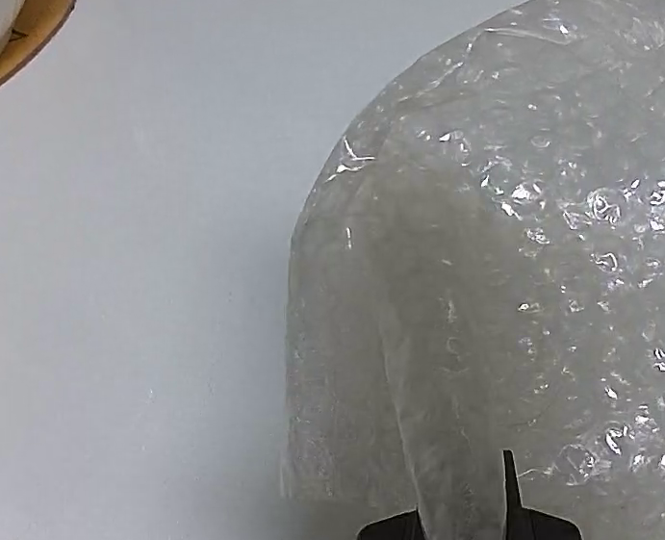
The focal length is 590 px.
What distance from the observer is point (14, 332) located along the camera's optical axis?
26.2cm

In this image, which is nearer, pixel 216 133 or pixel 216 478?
pixel 216 478

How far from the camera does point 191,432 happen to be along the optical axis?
0.232 metres

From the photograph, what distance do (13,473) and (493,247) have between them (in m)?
0.223

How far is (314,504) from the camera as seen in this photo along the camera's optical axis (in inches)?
8.44

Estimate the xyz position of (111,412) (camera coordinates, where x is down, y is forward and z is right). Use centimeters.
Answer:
(5.7, 23.8, -9.8)

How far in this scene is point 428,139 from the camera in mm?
150

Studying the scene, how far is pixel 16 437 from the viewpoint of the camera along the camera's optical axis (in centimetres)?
23.5

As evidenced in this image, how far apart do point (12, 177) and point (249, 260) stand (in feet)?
0.554

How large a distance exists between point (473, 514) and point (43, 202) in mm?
290

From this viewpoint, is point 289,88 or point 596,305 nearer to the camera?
point 596,305

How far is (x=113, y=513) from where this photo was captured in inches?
8.53

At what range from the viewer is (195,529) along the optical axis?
0.695ft

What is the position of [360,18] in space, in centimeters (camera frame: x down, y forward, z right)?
(-16.2, 36.0, 1.1)

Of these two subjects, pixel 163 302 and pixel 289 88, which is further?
pixel 289 88

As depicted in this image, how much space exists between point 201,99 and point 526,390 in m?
0.261

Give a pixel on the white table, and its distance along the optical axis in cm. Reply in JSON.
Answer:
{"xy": [38, 330], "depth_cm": 26.1}

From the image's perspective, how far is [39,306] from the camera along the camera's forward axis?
26.8 centimetres
